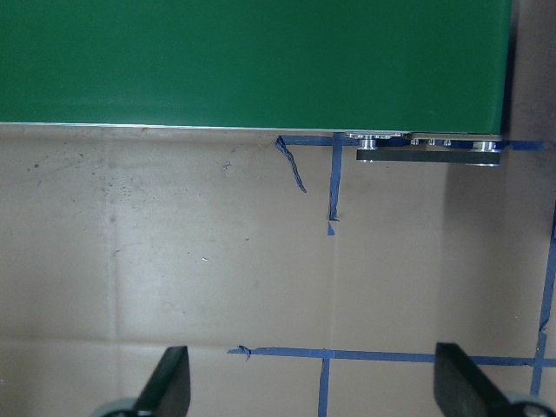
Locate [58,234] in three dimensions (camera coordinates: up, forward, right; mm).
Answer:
(-33, 454, -255)

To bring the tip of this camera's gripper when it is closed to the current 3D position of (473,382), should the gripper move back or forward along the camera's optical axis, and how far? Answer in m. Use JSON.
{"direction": "back", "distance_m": 0.043}

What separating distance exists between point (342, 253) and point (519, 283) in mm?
197

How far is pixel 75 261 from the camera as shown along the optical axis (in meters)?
0.458

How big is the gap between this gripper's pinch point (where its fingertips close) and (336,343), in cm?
31.9

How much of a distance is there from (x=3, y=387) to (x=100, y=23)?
1.452ft

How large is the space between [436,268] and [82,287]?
0.401 metres

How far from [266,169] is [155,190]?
12.5 centimetres

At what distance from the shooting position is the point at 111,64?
360mm

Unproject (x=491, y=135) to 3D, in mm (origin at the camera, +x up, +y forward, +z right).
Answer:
(62, 348, 181)

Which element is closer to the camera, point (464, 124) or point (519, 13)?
point (464, 124)

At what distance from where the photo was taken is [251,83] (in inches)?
14.01

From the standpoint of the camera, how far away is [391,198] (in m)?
0.433

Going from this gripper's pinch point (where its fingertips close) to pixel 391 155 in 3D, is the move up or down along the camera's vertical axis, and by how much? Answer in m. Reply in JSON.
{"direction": "up", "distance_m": 0.107}

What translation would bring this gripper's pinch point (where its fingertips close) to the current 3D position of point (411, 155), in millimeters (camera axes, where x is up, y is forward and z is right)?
(106, 210, 107)

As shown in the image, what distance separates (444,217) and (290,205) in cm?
16.6

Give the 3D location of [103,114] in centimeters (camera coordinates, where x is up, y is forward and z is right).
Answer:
(8.3, 36.5, -16.3)

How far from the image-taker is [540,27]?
0.401 meters

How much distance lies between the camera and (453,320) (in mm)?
449

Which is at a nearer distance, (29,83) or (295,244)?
(29,83)

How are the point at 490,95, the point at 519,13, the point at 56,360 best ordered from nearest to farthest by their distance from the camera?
the point at 490,95
the point at 519,13
the point at 56,360

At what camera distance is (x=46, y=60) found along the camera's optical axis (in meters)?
0.363

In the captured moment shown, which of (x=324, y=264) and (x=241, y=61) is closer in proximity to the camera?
(x=241, y=61)

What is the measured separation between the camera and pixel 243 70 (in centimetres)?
35.5

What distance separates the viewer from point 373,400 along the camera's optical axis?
467mm

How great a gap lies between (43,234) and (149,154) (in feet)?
0.513

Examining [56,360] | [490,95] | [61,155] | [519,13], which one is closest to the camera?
[490,95]
